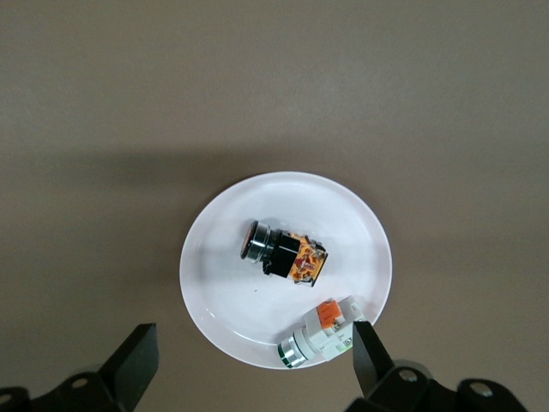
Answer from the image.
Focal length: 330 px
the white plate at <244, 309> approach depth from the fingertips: 6in
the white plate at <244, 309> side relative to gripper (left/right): left
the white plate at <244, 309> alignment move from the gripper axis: 1in left / 2in down
